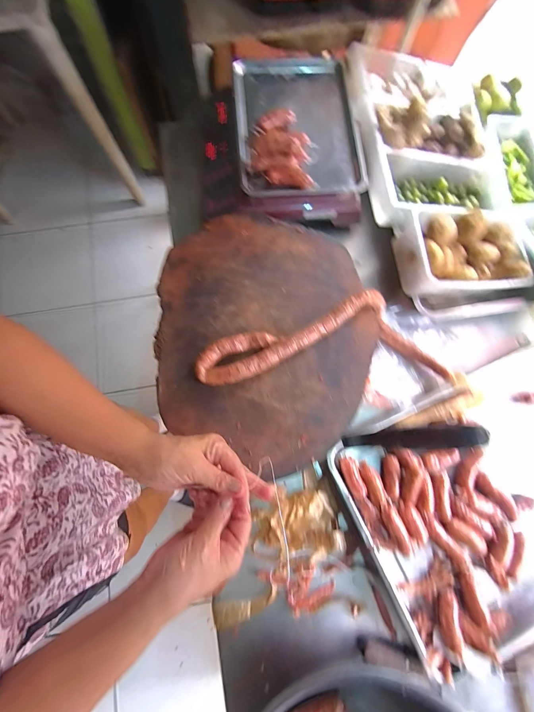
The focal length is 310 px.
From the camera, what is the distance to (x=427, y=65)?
0.67 meters

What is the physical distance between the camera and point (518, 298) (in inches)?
24.49

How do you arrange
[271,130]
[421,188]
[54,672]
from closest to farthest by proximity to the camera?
1. [54,672]
2. [271,130]
3. [421,188]

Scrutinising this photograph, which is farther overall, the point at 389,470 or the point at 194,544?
the point at 389,470

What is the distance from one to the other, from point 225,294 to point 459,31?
1492 mm

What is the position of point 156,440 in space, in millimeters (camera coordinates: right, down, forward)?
(-116, 89, 325)

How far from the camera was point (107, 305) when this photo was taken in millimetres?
1290

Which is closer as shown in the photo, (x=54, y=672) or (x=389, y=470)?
(x=54, y=672)

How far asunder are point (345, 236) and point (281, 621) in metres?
0.75

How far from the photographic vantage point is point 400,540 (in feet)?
1.65

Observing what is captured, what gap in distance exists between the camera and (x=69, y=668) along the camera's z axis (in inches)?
10.21

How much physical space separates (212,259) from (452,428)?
0.47 meters

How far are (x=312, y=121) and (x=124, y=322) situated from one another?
0.99 meters

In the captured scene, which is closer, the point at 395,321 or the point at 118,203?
the point at 395,321

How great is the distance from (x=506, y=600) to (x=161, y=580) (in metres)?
0.59

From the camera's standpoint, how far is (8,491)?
0.784 ft

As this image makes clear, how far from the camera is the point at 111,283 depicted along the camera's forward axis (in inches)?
55.55

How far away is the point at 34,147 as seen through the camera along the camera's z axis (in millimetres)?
1387

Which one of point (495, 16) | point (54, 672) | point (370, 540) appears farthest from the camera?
point (495, 16)

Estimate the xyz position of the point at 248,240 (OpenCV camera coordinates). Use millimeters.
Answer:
(-33, -209, 558)

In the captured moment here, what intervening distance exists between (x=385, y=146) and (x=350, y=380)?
1.487 feet

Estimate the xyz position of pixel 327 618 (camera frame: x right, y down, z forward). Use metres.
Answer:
(0.106, 0.455, 0.534)

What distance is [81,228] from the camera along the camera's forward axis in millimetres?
1383
